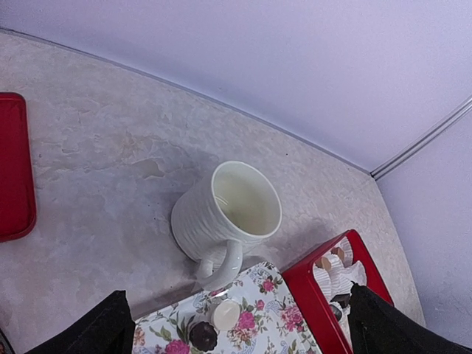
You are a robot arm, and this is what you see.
[request] If the photo were rotated 180 degrees, which side would the red tray at 17,187 end up on, right or left?
1. left
2. right
[reply] 2
[request] Suppose the picture is rotated 270 degrees clockwise. Is the red tray at 17,187 then in the bottom or top half?
1. bottom
2. top
[reply] 1
